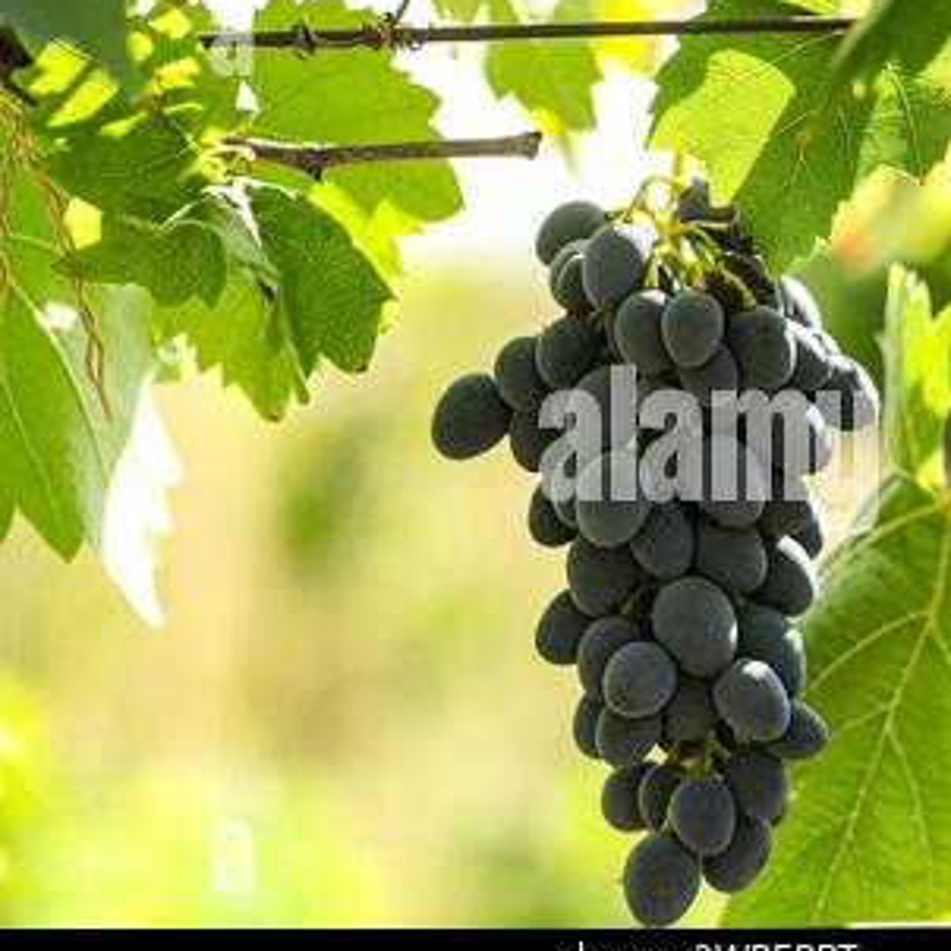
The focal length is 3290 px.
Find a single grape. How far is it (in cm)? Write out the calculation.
Position in the image: (694, 625)
Edge pixels: (675, 580), (716, 672)
Span in the image = √((716 - 675)² + (672 - 580)²) = 101 px
Physical span ≈ 2.2 cm
Distance = focal length · physical span / span in the image = 3290 · 2.2 / 101 = 71.7 cm
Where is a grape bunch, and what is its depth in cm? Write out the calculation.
Position in the image: (672, 518)
Edge pixels: (647, 184), (691, 902)
Span in the image = √((691 - 647)² + (902 - 184)²) = 719 px
Physical span ≈ 16.0 cm
Distance = focal length · physical span / span in the image = 3290 · 16.0 / 719 = 73.2 cm
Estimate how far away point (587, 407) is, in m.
0.726
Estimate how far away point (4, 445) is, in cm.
83.4
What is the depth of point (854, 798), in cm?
90.9
